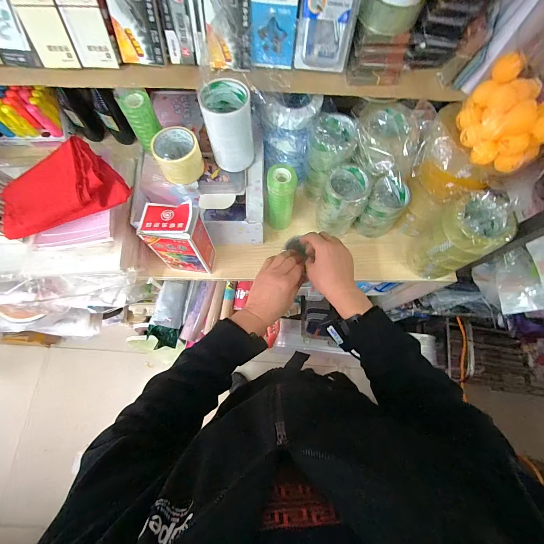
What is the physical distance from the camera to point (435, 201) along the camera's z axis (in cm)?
56.5

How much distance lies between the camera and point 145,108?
1.718 ft

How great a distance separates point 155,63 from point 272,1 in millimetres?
245

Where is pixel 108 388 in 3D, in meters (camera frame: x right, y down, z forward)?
(-0.979, 0.696, 1.640)

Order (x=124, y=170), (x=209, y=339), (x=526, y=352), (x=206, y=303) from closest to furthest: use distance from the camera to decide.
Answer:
(x=209, y=339) < (x=124, y=170) < (x=206, y=303) < (x=526, y=352)

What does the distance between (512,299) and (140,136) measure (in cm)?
84.7

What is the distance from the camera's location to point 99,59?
1.728ft

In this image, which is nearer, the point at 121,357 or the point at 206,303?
the point at 206,303

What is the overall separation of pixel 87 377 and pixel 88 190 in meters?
1.573

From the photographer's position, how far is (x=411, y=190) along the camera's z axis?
594 mm

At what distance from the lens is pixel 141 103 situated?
517 mm

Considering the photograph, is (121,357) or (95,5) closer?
(95,5)

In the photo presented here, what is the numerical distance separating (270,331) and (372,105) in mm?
638

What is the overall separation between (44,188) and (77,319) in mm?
722

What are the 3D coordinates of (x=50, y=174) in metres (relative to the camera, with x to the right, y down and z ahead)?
(-0.400, -0.176, 0.493)

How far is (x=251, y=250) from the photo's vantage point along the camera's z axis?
2.161 feet

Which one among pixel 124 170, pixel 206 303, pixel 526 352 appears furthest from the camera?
pixel 526 352

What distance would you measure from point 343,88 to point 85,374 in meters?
1.917

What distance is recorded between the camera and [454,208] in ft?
1.619

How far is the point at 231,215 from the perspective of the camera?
652mm

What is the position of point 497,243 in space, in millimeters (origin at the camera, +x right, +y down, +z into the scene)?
(379, -48, 460)

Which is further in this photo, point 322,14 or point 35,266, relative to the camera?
point 35,266

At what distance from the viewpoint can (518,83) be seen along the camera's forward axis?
43.4cm
